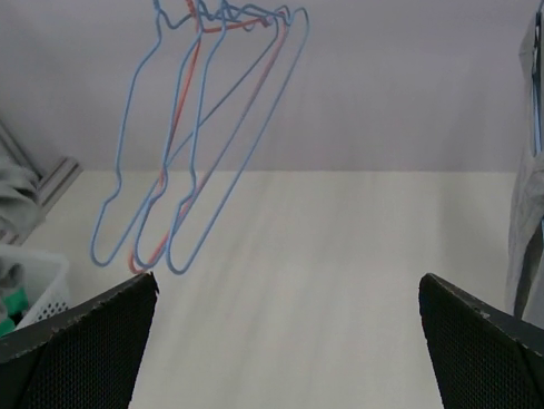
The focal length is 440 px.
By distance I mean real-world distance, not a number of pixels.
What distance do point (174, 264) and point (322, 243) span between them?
26.2 centimetres

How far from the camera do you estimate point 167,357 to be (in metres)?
0.634

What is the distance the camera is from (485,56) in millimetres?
649

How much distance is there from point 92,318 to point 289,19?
26.31 inches

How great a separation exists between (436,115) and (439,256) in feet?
0.804

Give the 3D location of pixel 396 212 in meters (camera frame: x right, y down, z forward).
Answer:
(0.220, 0.014, 0.758)

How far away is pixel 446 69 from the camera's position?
2.226 feet

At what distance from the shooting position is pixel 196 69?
2.596 feet

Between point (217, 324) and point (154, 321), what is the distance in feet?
0.353

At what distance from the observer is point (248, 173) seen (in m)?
0.927

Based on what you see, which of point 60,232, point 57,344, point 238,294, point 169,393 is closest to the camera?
point 57,344

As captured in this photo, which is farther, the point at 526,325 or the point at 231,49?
the point at 231,49

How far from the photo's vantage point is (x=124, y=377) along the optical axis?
12.2cm

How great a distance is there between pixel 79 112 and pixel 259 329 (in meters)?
0.615

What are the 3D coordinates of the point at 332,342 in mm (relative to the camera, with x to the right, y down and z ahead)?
(84, 192, 596)

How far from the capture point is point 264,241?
2.525 feet

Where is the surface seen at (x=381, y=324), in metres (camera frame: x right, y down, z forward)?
(0.154, 0.169, 0.601)

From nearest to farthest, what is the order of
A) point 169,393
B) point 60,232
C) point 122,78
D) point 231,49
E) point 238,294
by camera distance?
point 169,393, point 238,294, point 231,49, point 122,78, point 60,232

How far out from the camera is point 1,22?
2.711ft

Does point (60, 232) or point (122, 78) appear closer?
point (122, 78)

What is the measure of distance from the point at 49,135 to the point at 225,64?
49.1 centimetres

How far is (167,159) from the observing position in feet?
3.076

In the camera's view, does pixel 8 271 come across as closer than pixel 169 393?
No
